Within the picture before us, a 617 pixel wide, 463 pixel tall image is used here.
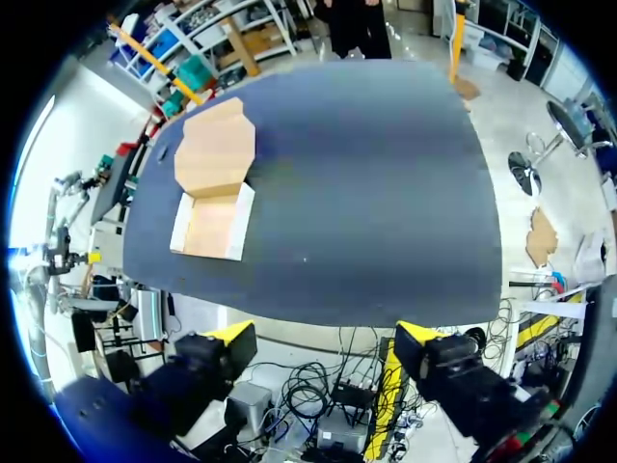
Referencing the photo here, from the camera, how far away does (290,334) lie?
1.047m

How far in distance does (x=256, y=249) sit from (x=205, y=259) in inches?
5.49

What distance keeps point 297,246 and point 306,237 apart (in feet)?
0.068

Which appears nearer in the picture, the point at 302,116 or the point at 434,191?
the point at 434,191

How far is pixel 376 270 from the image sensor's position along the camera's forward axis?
11.89 inches

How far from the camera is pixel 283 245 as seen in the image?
34.6 cm

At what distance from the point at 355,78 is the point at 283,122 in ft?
0.760

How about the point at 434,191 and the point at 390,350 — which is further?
the point at 390,350

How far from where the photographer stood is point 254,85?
486mm

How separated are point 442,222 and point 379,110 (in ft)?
0.899

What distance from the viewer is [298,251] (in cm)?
33.8

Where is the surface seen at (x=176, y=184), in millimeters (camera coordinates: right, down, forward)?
(-442, -190, 475)

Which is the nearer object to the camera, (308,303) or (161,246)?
(308,303)

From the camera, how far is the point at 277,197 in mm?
367

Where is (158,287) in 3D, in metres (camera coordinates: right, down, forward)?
(-0.466, 0.115, 0.427)

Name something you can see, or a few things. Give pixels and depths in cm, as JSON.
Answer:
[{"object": "box", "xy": [214, 183], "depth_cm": 35.9}]

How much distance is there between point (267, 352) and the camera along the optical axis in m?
0.995

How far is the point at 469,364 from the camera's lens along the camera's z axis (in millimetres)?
56
